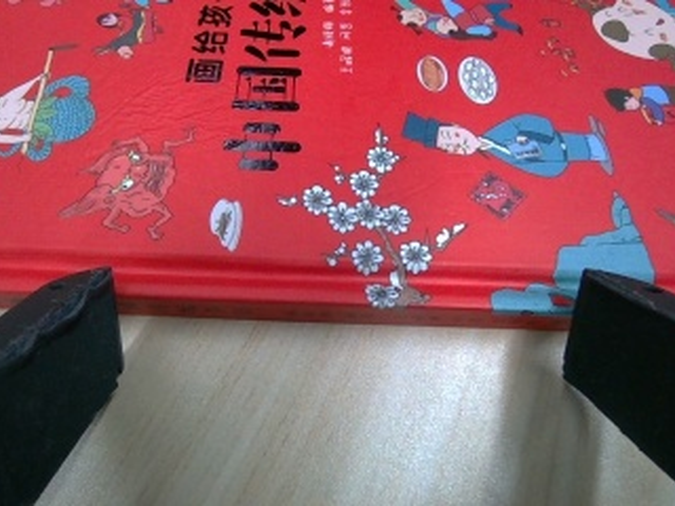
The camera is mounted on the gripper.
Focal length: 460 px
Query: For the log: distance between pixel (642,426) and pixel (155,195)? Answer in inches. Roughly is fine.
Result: 4 in
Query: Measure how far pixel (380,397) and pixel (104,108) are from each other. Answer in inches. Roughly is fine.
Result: 3 in
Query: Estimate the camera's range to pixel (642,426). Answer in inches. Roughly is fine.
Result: 3 in
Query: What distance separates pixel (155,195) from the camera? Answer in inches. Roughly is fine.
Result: 4 in
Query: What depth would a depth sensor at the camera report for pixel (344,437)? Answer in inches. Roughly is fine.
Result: 4 in
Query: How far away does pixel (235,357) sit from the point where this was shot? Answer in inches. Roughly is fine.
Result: 4 in
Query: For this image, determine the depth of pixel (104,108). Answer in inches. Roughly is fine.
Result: 4 in
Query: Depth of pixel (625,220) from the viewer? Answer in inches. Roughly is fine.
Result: 4 in
